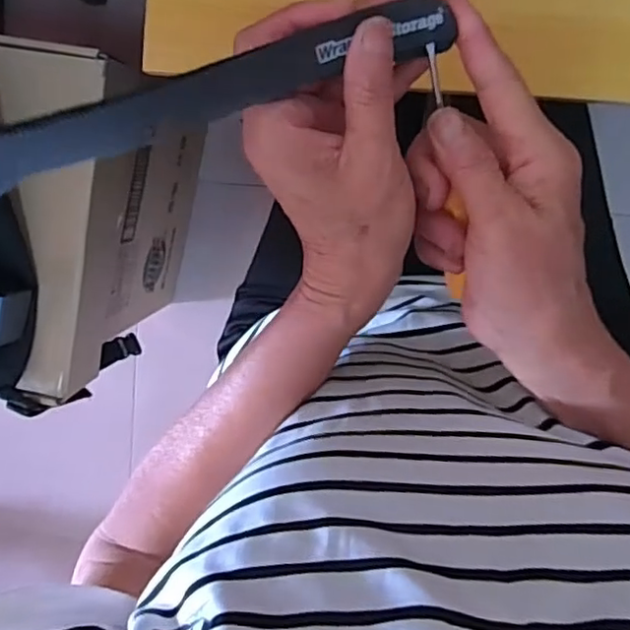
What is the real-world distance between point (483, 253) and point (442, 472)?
8.4cm

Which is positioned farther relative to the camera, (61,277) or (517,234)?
(61,277)

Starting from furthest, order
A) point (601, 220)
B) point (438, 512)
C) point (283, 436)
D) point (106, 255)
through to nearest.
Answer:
point (106, 255), point (601, 220), point (283, 436), point (438, 512)

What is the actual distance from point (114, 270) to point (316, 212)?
1.647ft

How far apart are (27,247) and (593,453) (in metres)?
0.493

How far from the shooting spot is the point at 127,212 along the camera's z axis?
669 millimetres

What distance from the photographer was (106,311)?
2.269 ft

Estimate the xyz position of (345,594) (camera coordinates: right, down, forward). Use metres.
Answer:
(0.009, 0.083, 0.198)

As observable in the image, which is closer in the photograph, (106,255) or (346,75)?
(346,75)

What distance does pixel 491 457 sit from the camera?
253 mm

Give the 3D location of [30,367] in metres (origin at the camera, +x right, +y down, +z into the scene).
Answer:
(-0.266, 0.047, 0.573)

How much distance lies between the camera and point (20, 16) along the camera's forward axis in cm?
85.5

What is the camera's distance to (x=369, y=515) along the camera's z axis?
8.75 inches

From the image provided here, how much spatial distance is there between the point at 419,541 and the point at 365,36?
0.579 feet

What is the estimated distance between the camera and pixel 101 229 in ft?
1.900

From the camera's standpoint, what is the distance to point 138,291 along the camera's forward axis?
0.779 meters

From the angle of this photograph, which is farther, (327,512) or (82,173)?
(82,173)

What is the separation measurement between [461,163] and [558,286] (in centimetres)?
6.1

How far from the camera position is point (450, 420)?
278 mm

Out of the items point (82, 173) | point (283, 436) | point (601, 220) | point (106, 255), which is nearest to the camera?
point (283, 436)

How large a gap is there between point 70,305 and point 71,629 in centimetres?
35.7

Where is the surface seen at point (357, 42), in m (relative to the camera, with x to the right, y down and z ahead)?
(0.016, -0.102, 0.216)

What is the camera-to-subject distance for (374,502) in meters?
0.226
